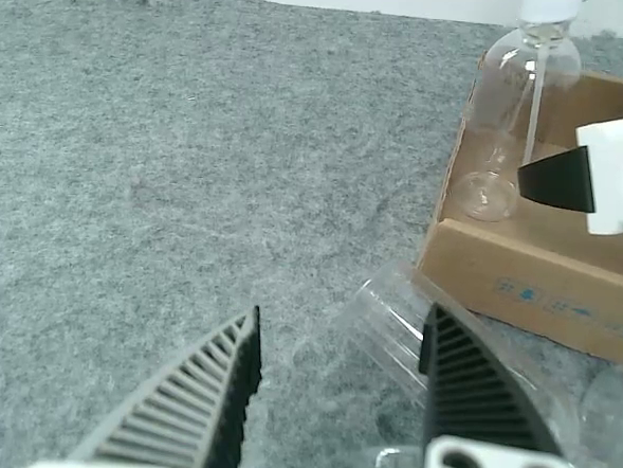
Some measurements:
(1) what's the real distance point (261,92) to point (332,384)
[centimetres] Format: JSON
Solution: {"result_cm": 21.2}
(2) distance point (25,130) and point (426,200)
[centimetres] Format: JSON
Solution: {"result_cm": 26.0}
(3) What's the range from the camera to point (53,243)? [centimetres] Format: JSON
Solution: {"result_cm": 26.3}
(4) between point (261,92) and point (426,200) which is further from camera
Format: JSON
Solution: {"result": "point (261,92)"}
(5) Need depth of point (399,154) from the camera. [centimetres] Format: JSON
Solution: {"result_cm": 30.3}
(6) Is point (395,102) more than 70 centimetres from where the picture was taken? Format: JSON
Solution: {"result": false}
